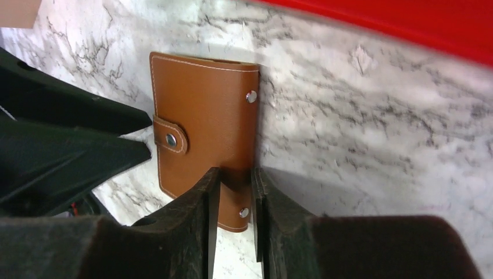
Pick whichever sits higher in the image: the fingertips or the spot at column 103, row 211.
The fingertips.

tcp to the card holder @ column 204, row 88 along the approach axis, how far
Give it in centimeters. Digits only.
2.9

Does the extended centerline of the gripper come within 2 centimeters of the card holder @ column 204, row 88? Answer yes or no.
No.

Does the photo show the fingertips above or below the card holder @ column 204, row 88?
Below.

